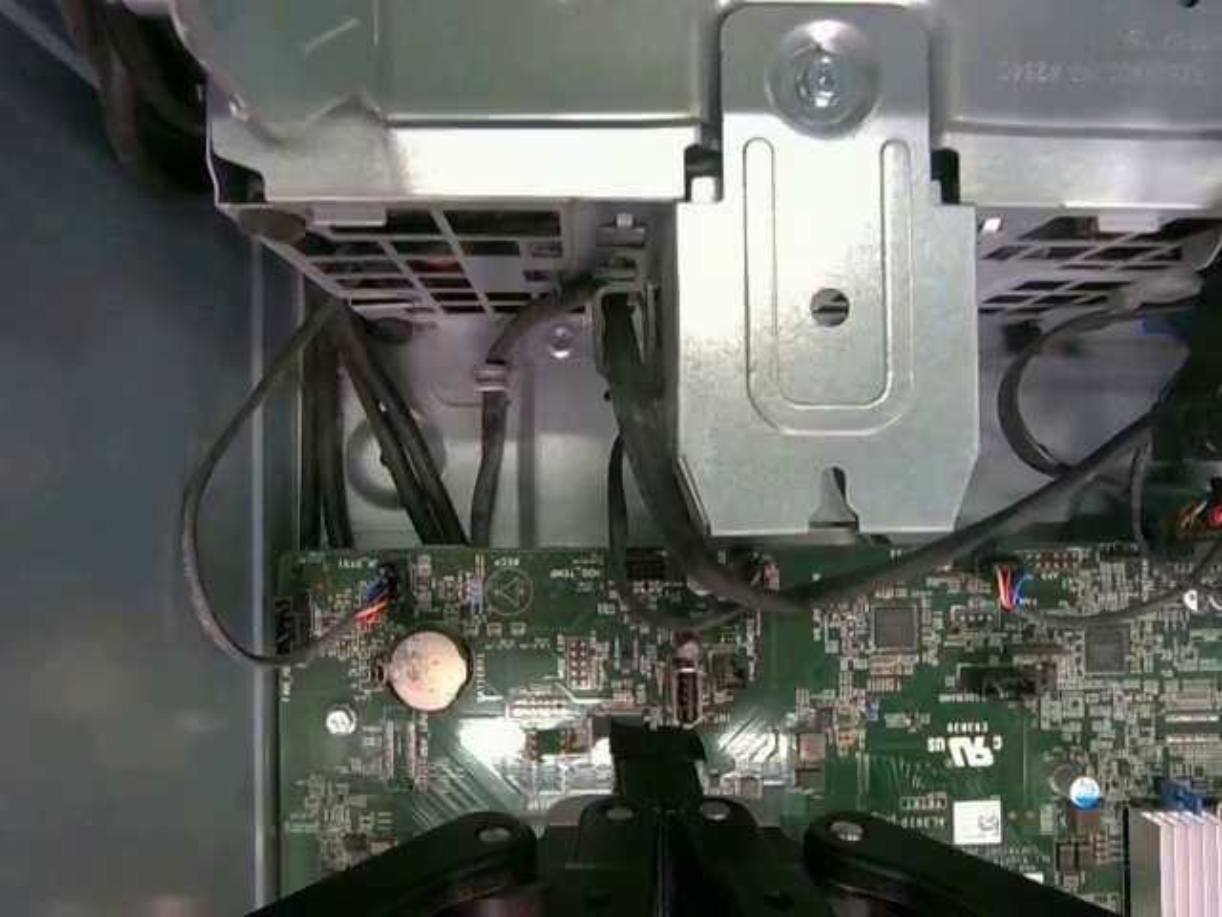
**Where in the image can you see the metal drive cage? If it isn't there, say 'N/A'.**
(821,285)

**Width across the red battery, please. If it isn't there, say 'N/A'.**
N/A

